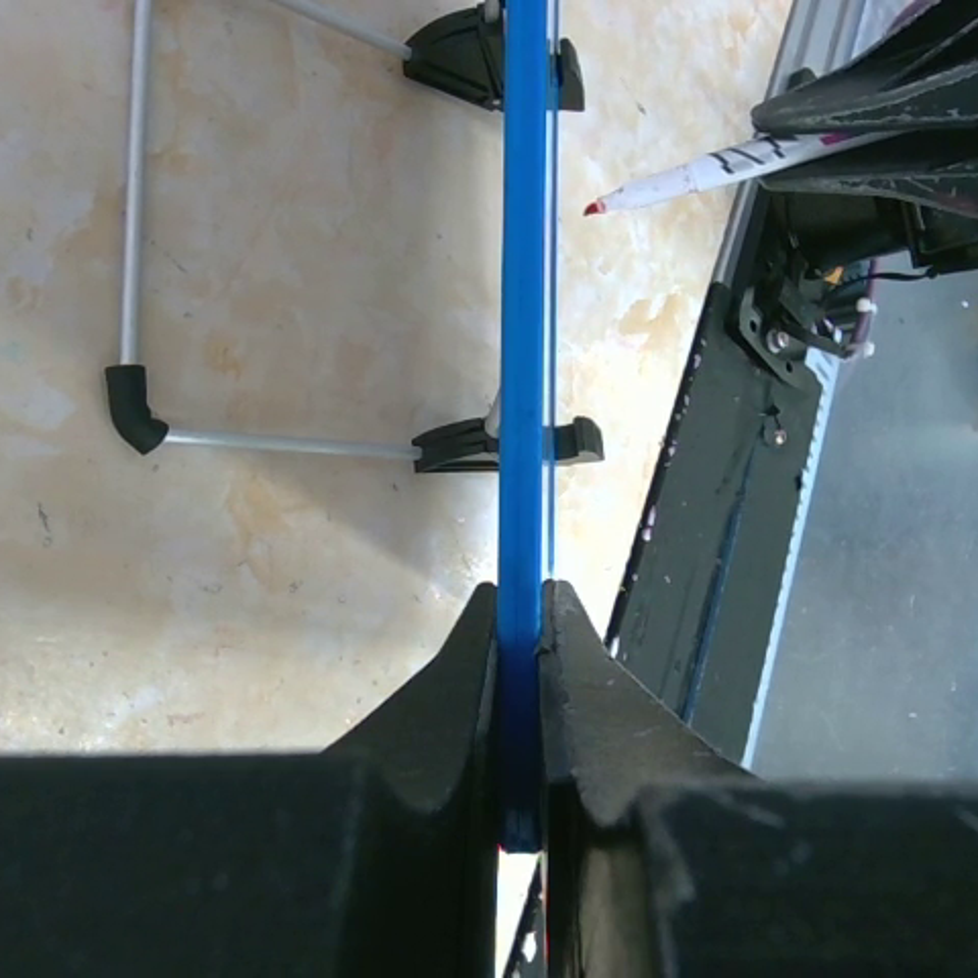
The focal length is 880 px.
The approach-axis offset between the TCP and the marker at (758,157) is 6.1 in.
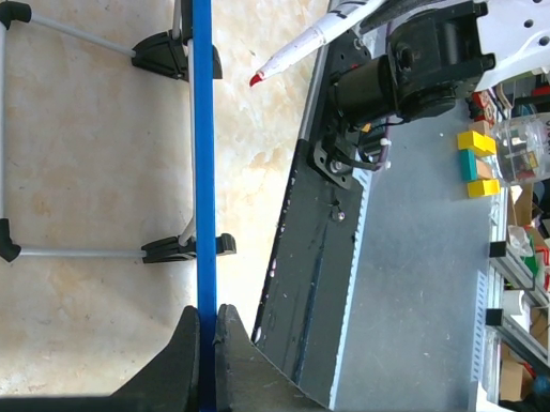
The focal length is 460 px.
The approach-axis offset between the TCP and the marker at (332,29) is 4.2 in.
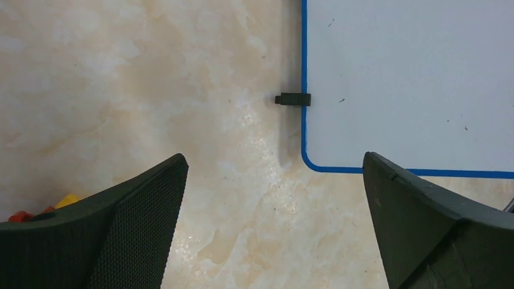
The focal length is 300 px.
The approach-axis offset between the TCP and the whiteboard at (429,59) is 5.5 in.
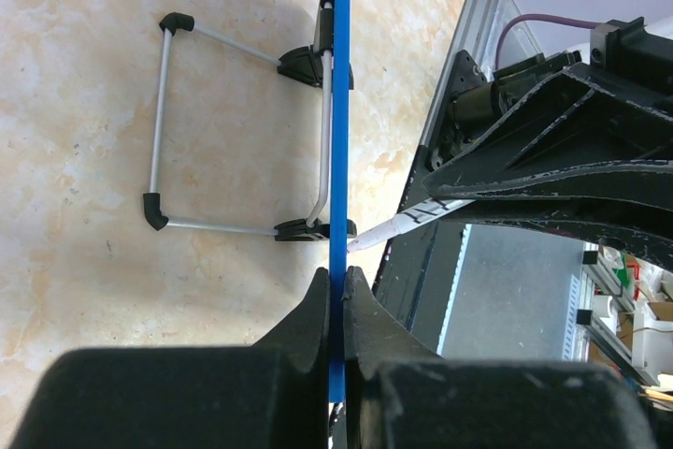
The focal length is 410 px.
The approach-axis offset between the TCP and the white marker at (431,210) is 1.9 in.
